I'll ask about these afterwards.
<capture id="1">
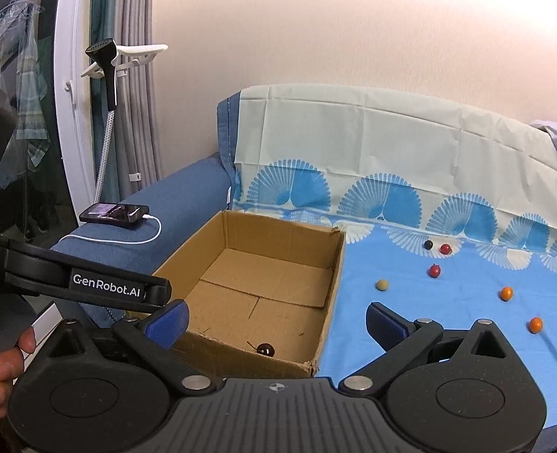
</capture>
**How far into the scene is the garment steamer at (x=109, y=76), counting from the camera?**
Roughly 697 millimeters

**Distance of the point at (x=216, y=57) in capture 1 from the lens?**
Roughly 938 millimeters

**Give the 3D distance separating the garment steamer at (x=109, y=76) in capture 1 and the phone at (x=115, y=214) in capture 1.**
Roughly 566 millimeters

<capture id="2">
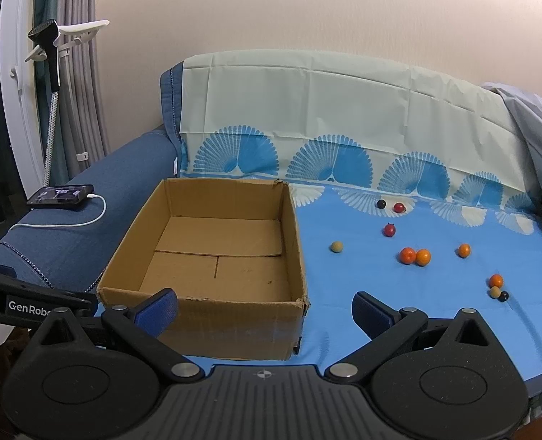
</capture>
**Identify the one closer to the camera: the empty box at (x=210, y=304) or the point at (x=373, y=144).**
The empty box at (x=210, y=304)

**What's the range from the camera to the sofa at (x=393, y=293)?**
Roughly 484 millimeters

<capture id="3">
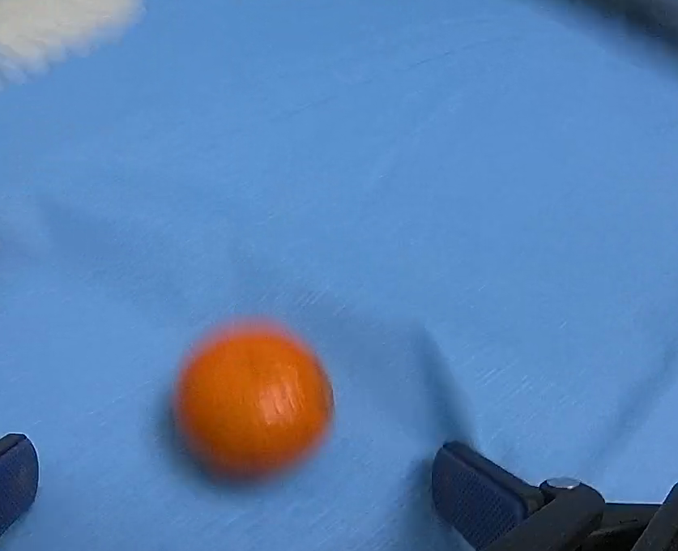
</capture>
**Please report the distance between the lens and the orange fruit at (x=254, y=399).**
Roughly 130 millimeters

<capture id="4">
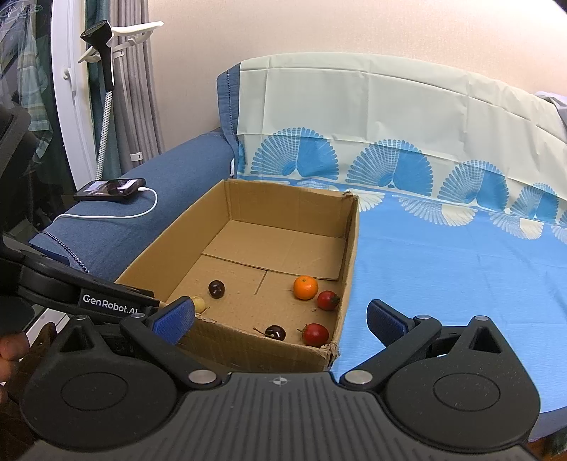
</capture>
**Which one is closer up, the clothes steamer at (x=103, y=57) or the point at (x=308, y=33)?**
The clothes steamer at (x=103, y=57)

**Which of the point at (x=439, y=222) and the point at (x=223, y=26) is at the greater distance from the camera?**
The point at (x=223, y=26)

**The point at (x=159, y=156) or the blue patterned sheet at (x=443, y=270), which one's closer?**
The blue patterned sheet at (x=443, y=270)

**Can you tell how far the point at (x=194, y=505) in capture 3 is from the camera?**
Roughly 129 millimeters

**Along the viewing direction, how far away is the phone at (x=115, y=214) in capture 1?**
Roughly 508 millimeters

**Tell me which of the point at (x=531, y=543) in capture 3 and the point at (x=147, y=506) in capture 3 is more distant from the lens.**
The point at (x=147, y=506) in capture 3

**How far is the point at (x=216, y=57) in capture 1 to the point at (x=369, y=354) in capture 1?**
Roughly 1117 millimeters

